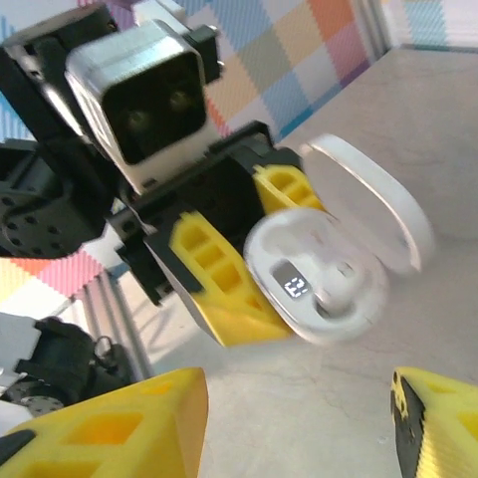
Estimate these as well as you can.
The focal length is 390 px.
Lateral offset, tool tip to the white earbud at (340, 284), in centimetres?
Right: 1.4 centimetres.
Tell me how far into the scene the white earbud at (340, 284) sits, measured from the camera. Give it in centimetres.
Around 13.2 centimetres.
